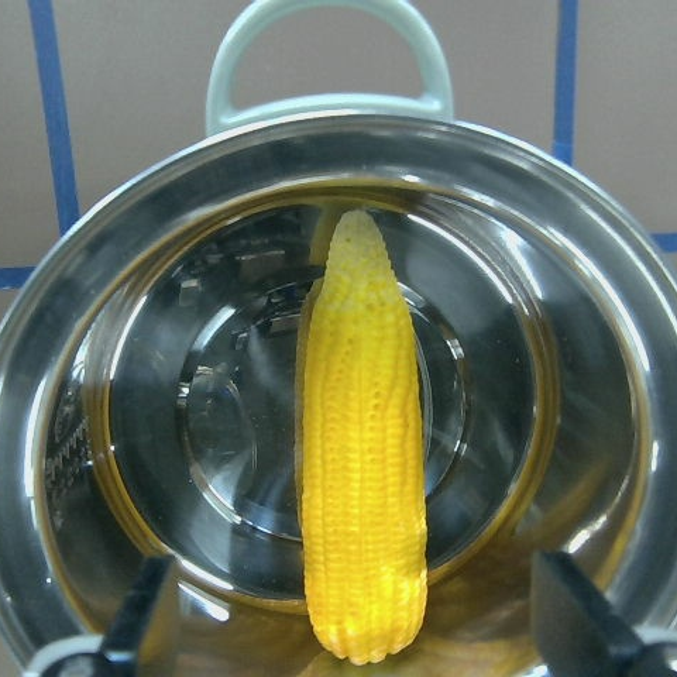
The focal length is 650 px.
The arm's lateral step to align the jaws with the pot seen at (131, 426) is 85 mm to the left.
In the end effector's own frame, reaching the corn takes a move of 10 mm to the right, 1 mm up and 83 mm forward.
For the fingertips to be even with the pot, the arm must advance 124 mm.
